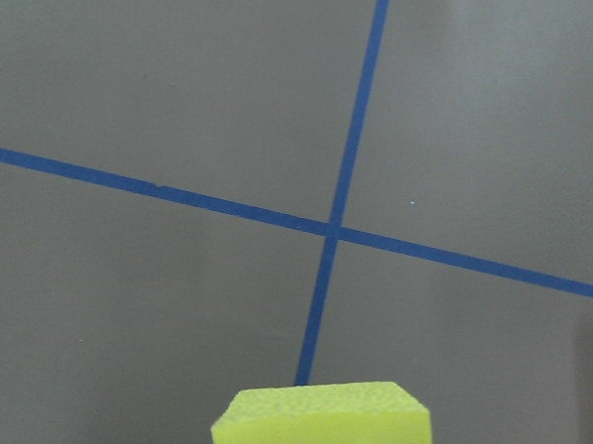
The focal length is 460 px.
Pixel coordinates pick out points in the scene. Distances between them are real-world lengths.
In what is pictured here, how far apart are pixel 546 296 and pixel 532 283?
1.6cm

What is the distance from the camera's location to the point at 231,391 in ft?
1.060

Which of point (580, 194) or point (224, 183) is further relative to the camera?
point (580, 194)

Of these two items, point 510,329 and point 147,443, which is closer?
point 147,443

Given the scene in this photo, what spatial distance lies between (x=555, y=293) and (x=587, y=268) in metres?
0.036

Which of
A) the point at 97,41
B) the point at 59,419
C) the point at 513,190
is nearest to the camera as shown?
the point at 59,419

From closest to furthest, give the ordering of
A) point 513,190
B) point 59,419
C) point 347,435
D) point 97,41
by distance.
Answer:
point 347,435
point 59,419
point 97,41
point 513,190

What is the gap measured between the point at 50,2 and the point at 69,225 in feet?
0.558

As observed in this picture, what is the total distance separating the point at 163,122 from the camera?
34.2 cm

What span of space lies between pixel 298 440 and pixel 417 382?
25.2 centimetres

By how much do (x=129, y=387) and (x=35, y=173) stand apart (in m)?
0.164

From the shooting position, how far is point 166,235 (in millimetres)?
331

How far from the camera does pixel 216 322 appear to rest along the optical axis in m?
0.328

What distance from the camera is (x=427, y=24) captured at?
1.249ft

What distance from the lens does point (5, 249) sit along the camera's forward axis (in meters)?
0.315

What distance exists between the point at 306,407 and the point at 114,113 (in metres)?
0.287

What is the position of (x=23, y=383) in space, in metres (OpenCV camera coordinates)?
(-0.184, 0.109, 0.306)

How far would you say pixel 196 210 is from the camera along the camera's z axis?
1.104 feet

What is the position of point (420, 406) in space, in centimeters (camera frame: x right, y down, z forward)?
(3.2, 4.7, 11.8)

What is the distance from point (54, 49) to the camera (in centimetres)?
33.8

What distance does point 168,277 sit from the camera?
0.328 meters

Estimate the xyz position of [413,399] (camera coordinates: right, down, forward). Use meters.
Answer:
(0.031, 0.047, 0.122)

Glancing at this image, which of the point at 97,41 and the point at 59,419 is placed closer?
the point at 59,419
